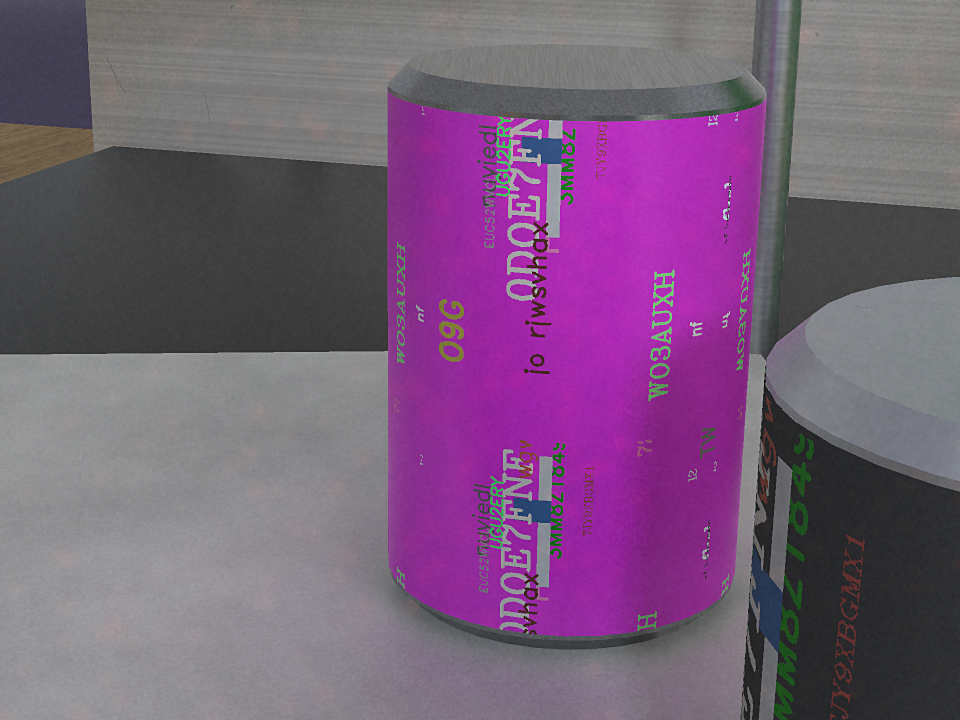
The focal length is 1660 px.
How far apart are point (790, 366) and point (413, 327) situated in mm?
148

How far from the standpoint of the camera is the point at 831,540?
0.547 feet

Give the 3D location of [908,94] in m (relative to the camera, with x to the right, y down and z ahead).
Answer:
(0.196, -0.122, 0.760)

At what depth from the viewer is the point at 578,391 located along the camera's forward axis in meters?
0.306

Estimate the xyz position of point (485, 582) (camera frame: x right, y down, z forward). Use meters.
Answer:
(0.001, 0.043, 0.322)

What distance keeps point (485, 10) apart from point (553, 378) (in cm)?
53.2

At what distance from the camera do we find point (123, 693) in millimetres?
307

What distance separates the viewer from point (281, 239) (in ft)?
2.269

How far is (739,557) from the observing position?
0.370 meters

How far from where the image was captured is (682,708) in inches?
12.01

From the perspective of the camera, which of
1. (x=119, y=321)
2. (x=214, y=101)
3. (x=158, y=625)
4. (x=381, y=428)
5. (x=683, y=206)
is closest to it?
(x=683, y=206)

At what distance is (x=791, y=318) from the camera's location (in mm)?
589

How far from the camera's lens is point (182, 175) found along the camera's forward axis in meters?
0.817

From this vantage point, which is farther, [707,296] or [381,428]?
[381,428]

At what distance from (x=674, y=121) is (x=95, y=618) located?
6.02 inches

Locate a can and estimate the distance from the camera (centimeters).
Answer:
(569, 336), 30.3 centimeters

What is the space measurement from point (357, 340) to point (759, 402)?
148mm

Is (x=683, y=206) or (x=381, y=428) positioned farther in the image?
(x=381, y=428)
